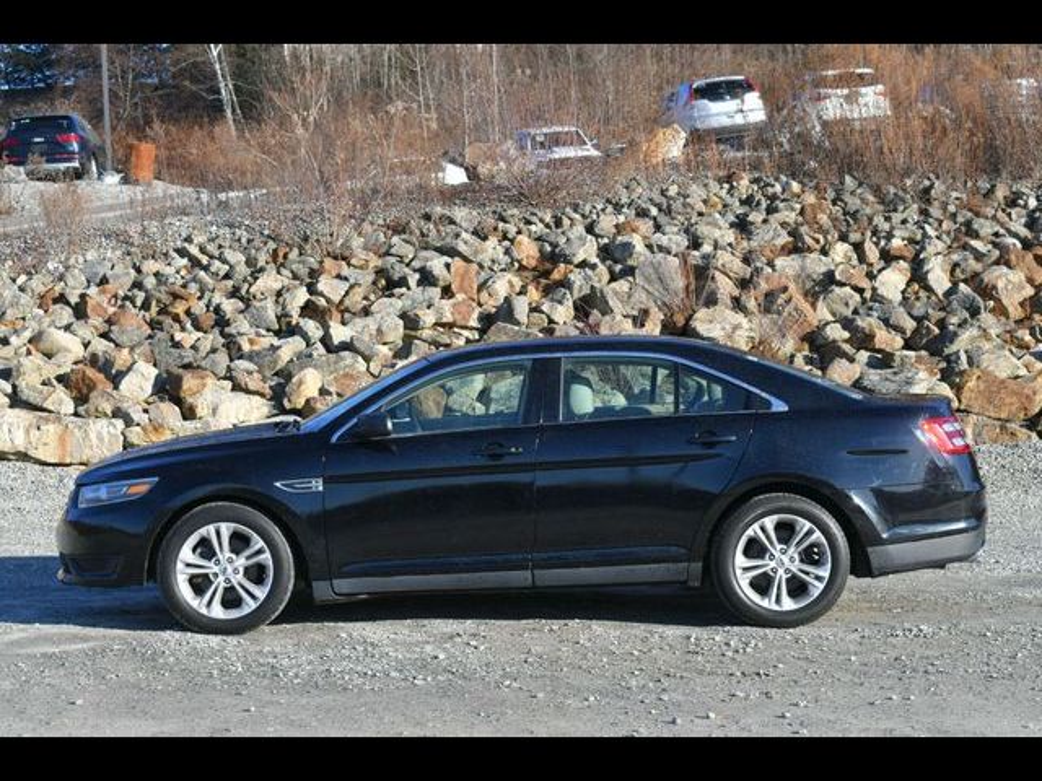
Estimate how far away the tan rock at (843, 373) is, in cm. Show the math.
Opposite edges: (827, 366), (859, 376)
True size ≈ 34.7 cm
Size in the image = √((859 − 827)² + (376 − 366)²) = 34 px
Focal length ≈ 1610 px
Depth = focal length × true size ÷ size in the image = 1610 × 34.7 ÷ 34 = 1643.1 cm
